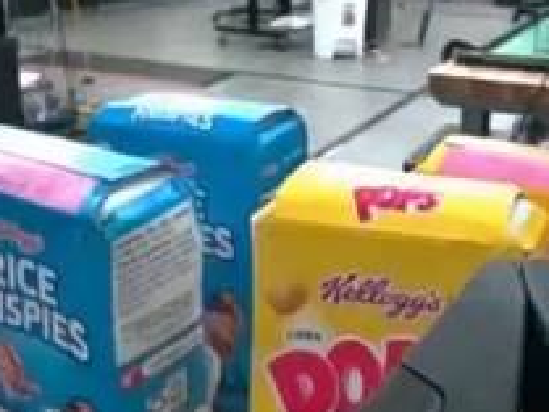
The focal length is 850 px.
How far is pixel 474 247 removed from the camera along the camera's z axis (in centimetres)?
20.5

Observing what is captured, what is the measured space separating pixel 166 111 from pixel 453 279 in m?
0.162

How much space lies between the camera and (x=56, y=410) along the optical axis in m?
0.281

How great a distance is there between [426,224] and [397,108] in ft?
13.876

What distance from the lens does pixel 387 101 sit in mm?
4542

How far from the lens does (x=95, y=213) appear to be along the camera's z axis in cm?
24.7

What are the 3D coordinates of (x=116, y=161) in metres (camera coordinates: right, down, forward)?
(-0.045, -0.014, 0.264)

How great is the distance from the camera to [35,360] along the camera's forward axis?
28.0 cm

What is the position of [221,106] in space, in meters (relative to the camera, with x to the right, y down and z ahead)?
(-0.019, -0.039, 0.335)

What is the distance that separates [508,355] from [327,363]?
0.512ft

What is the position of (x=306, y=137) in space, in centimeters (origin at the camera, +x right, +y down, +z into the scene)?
(1.4, -2.7, 34.4)

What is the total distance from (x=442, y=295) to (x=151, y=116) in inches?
6.33

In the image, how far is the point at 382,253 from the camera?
8.38 inches

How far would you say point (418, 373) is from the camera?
0.073 m

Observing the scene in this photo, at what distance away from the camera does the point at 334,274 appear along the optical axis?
21.9 cm

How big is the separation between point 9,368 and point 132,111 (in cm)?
10.3

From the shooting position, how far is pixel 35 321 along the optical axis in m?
0.275

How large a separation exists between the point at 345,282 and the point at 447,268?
0.027 m
